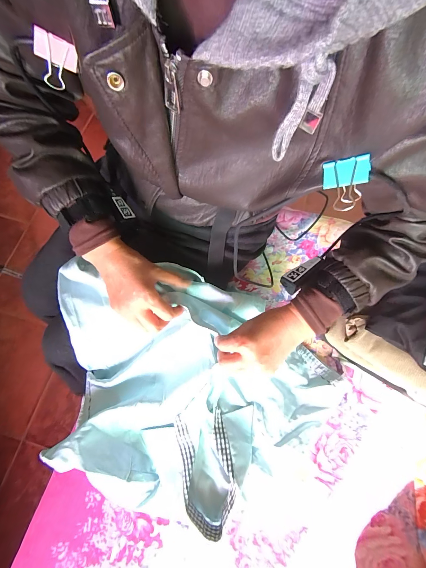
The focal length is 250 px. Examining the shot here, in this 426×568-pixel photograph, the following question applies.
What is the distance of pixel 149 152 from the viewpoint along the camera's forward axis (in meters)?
0.224

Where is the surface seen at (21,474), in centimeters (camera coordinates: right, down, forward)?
(-66.7, 66.5, 85.7)

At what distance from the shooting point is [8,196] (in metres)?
1.062

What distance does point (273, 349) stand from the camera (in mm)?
325

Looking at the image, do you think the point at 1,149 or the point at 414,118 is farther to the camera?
the point at 1,149

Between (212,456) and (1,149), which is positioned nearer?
(212,456)

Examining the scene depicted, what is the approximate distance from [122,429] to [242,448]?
0.211 metres

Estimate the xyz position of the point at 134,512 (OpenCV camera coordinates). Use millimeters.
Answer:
(-132, 384, 414)

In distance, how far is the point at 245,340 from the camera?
31.6 cm

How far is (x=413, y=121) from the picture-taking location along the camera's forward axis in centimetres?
15.2

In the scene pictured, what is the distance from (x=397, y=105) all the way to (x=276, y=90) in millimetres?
75

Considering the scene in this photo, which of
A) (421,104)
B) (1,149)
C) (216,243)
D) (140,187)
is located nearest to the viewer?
(421,104)

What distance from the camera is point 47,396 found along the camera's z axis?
0.908 metres

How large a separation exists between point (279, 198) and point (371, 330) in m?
0.293

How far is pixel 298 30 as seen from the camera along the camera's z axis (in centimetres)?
13.0

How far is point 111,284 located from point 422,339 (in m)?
0.469

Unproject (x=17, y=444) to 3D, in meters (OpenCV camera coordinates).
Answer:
(-0.693, 0.572, 0.874)

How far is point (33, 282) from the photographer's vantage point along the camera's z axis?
502 millimetres

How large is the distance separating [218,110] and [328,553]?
643 millimetres

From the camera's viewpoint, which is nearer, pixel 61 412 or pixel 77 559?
pixel 77 559

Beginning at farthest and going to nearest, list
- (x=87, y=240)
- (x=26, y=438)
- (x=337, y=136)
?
(x=26, y=438)
(x=87, y=240)
(x=337, y=136)

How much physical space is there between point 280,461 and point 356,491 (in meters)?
0.145

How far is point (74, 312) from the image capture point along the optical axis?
433 mm
